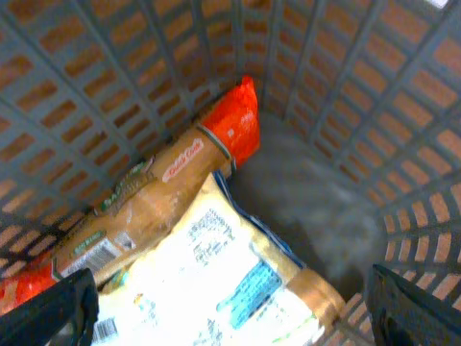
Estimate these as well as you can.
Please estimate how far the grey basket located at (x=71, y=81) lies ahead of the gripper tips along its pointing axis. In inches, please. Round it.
Still 6 in.
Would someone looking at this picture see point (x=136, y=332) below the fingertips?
Yes.
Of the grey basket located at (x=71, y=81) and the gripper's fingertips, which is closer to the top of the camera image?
The grey basket located at (x=71, y=81) is nearer the top of the camera image than the gripper's fingertips.
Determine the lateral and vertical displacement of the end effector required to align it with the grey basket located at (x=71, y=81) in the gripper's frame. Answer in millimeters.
Go 107 mm left and 37 mm up.
